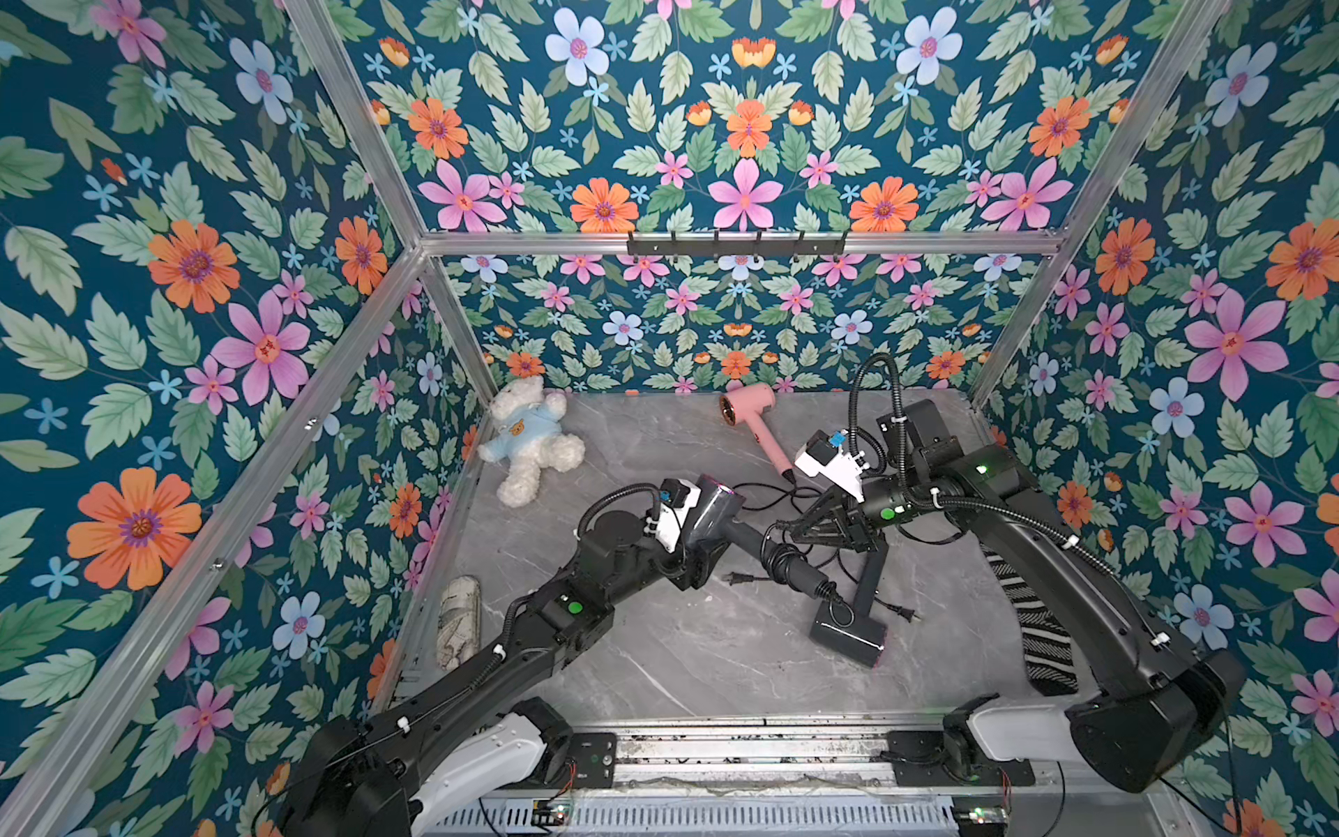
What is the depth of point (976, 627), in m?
0.876
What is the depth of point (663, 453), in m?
1.125
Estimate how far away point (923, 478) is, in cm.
55.7
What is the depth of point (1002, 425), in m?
1.183
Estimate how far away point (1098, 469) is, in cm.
90.4
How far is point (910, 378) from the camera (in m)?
1.231
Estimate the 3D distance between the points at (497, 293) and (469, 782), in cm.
85.5
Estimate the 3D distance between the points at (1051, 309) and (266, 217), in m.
1.304
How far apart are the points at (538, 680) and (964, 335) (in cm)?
107.4
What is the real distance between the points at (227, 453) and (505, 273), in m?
0.562
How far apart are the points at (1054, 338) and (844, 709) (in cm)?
81.0
